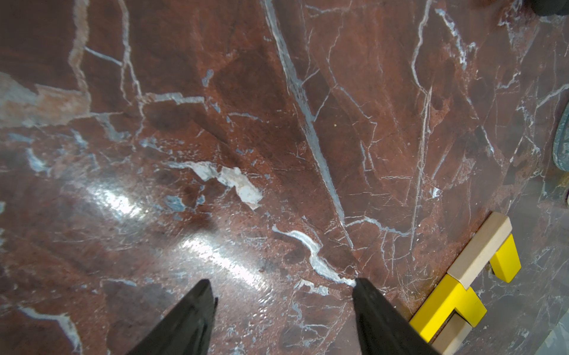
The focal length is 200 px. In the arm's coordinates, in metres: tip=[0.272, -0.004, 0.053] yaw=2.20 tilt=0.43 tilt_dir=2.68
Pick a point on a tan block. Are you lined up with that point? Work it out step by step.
Tan block: pixel (492, 233)
Spot straight below the gripper: (259, 239)
Gap right in the image ≈ 0.269 m
Gap up in the image ≈ -0.047 m (measured parallel to the ground, though from here the point appears above the landing spot)
Image right, in the arm's axes = (cos(yaw), sin(yaw)) = (cos(2.20), sin(2.20)) = (-0.589, 0.808)
Image up, in the arm's axes = (-sin(yaw), cos(yaw)) = (-0.808, -0.589)
Move = gap right * image right + gap up * image up = 0.269 * (-0.589, 0.808) + (-0.047) * (-0.808, -0.589) = (-0.120, 0.245) m
Goal = tip + move = (0.272, -0.004) + (-0.120, 0.245) = (0.152, 0.241) m
Length of the move = sqrt((-0.120)^2 + 0.245^2) = 0.273 m
Lined up (within 0.02 m)? 0.273 >= 0.02, so no
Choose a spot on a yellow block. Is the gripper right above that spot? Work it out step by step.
Yellow block: pixel (504, 261)
Spot straight below the gripper: (259, 239)
Gap right in the image ≈ 0.315 m
Gap up in the image ≈ -0.094 m
Image right, in the arm's axes = (cos(yaw), sin(yaw)) = (cos(2.20), sin(2.20)) = (-0.589, 0.808)
Image up, in the arm's axes = (-sin(yaw), cos(yaw)) = (-0.808, -0.589)
Move = gap right * image right + gap up * image up = 0.315 * (-0.589, 0.808) + (-0.094) * (-0.808, -0.589) = (-0.110, 0.310) m
Goal = tip + move = (0.272, -0.004) + (-0.110, 0.310) = (0.162, 0.306) m
Length of the move = sqrt((-0.110)^2 + 0.310^2) = 0.329 m
Lined up (within 0.02 m)? 0.329 >= 0.02, so no
